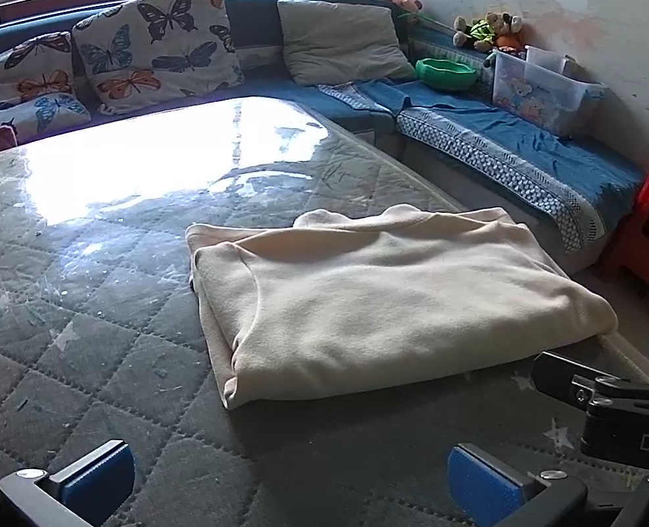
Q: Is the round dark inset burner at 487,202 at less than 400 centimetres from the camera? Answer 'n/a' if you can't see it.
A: n/a
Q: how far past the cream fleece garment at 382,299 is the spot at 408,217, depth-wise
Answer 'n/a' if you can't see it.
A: 8.8 centimetres
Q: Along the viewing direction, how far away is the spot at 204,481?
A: 20.2 centimetres
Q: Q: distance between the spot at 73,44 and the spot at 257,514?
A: 182.8 centimetres
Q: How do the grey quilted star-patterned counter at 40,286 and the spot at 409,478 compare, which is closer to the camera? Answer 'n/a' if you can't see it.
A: The spot at 409,478
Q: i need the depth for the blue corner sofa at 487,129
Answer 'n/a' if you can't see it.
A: 161.1 centimetres
